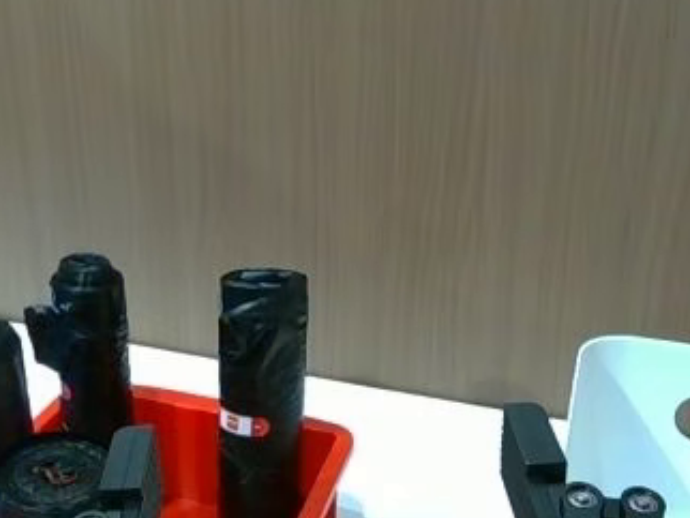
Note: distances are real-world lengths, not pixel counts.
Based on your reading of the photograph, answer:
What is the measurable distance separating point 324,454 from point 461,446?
15.1cm

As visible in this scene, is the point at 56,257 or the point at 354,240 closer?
the point at 354,240

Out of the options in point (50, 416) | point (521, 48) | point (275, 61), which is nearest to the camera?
point (50, 416)

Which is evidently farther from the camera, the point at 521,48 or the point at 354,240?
the point at 354,240

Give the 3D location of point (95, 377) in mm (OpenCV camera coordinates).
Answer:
(-136, 64, 460)

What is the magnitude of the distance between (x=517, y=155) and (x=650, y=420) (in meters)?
0.183

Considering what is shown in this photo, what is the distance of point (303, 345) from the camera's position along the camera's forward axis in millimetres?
444

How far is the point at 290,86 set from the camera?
58.7 centimetres

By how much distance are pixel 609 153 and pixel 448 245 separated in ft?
0.414

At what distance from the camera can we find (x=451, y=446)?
598mm

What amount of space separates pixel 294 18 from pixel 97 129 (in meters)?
0.186

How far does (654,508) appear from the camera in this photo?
143mm

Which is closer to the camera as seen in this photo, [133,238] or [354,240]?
[354,240]

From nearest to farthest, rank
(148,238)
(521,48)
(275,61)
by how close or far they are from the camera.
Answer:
1. (521,48)
2. (275,61)
3. (148,238)

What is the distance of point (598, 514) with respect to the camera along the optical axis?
0.141 metres

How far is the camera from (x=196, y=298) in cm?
67.8

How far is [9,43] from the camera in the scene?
63.3 cm

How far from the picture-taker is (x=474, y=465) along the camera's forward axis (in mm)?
578

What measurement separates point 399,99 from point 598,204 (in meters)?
0.149

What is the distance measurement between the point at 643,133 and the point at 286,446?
0.295m

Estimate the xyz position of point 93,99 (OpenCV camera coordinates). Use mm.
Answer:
(-193, -123, 632)

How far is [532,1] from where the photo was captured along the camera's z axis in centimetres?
52.2

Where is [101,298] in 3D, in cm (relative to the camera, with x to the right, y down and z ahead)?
(-12.9, 2.1, 44.7)
